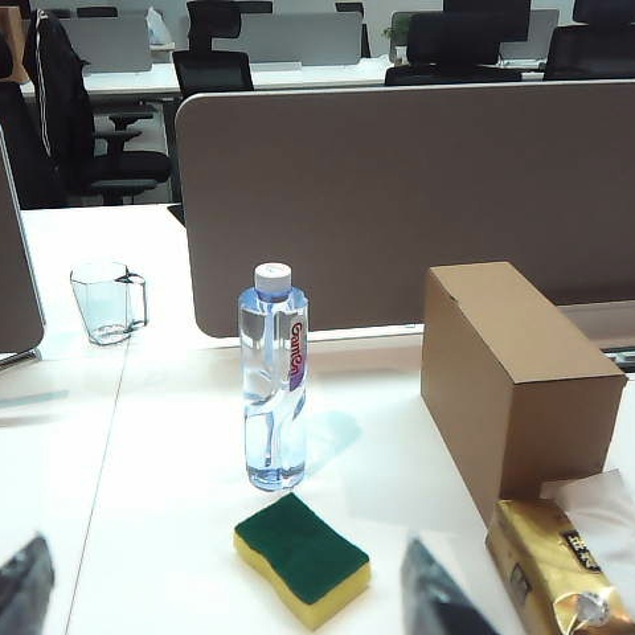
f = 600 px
**Question:** is the cardboard box at <523, 396> within 0.3 metres of the gripper fingertips, measured straight-line?
**Answer:** no

**Question:** Pretend the robot grabs the tissue pack at <560, 592> and brings it to the sponge at <316, 572>. Does the gripper carry it left or right in the frame?
**Answer:** left

**Question:** is the cardboard box at <523, 396> down or up from the tissue pack at <560, 592> in the photo? one word answer
**Answer:** up

